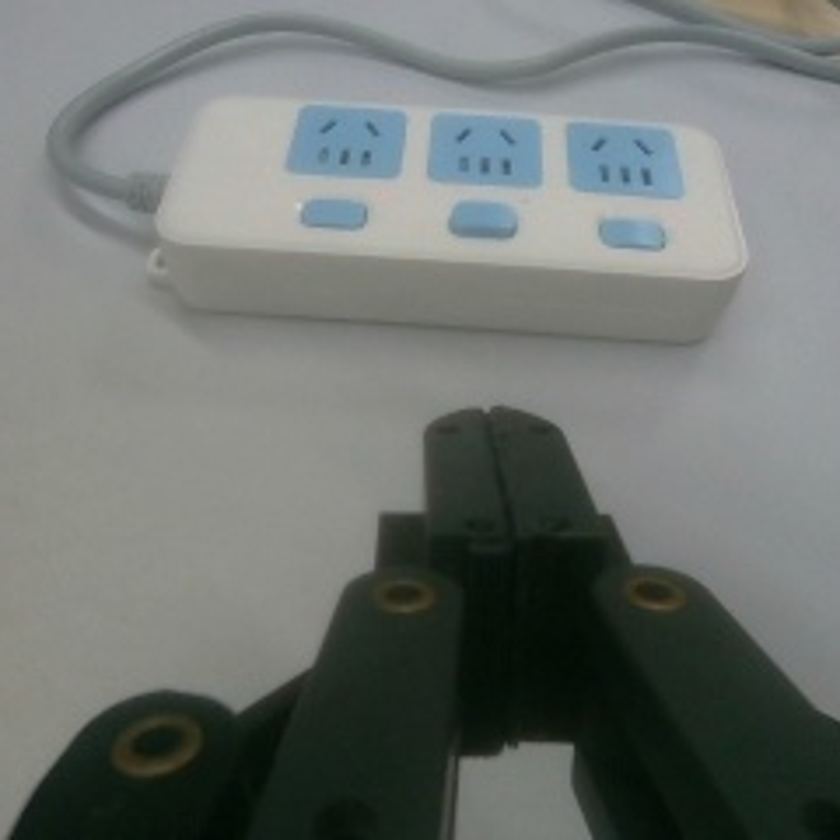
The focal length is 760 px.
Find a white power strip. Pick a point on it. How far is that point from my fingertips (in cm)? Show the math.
Where the fingertips would meet: at (478, 464), depth ≈ 11.2 cm
White power strip: at (526, 222), depth ≈ 21.6 cm
Forward = object depth - fingertip depth = 21.6 - 11.2 = 10.4 cm
Right of the fingertips ≈ 2.2 cm
Down from the fingertips ≈ -6.3 cm
Distance = √(forward² + right² + down²) = √(10.4² + 2.2² + (-6.3)²) = 12.4 cm
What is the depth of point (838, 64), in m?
0.312
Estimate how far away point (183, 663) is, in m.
0.172
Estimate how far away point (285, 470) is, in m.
0.201
